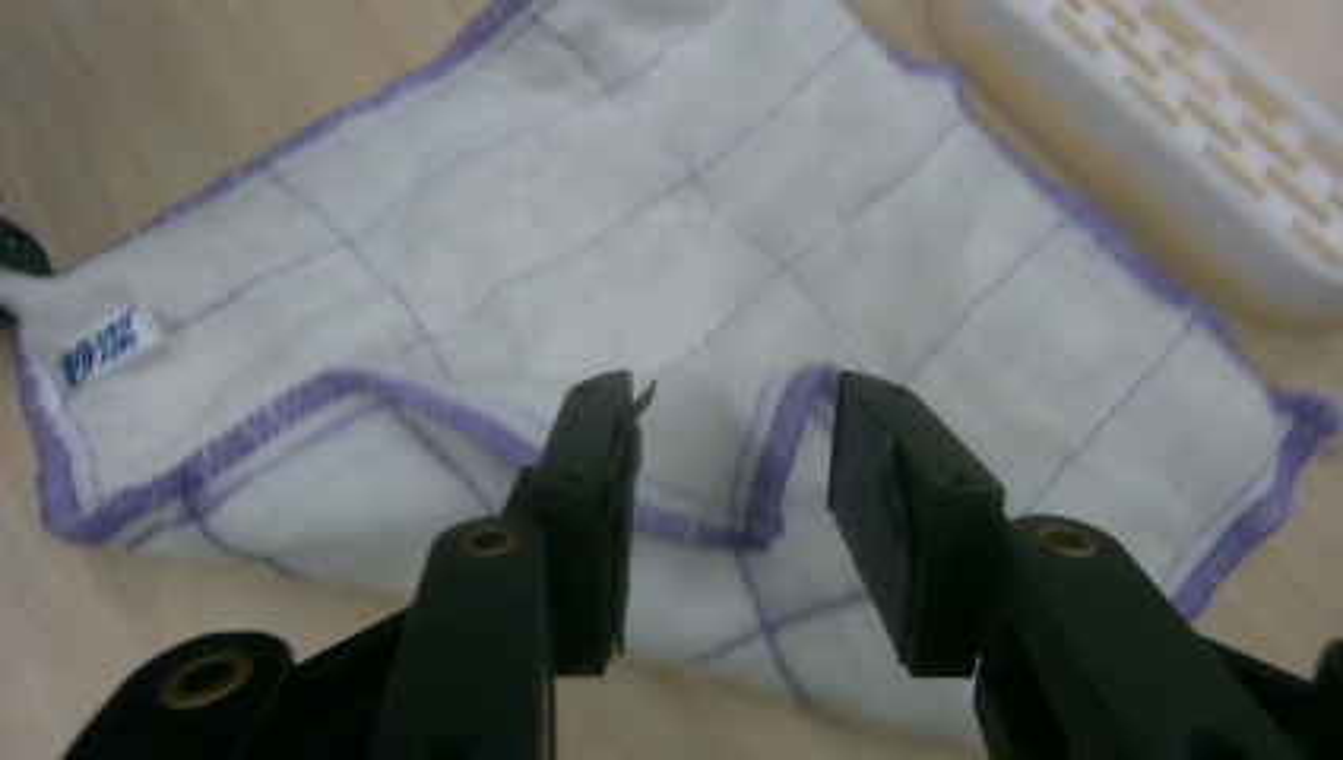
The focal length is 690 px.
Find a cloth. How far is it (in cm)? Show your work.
Position in the image: (669, 191)
Edge pixels: (173, 209), (1301, 463)
Size in the image = sqrt((1301 - 173)^2 + (463 - 209)^2) = 1156 px
True size: about 31.3 cm
Depth = focal length * true size / size in the image = 690 * 31.3 / 1156 = 18.7 cm
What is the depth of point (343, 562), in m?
0.161
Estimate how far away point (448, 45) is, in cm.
21.3
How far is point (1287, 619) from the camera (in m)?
0.168
